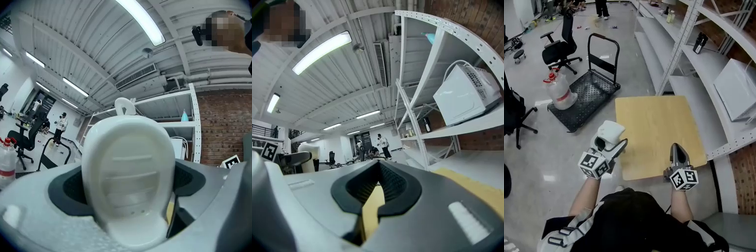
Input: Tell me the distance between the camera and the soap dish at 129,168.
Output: 0.072m
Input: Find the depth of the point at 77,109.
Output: 4.205m
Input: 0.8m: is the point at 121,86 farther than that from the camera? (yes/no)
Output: yes
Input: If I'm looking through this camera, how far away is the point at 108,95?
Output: 2.829m
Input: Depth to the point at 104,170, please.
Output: 0.067m
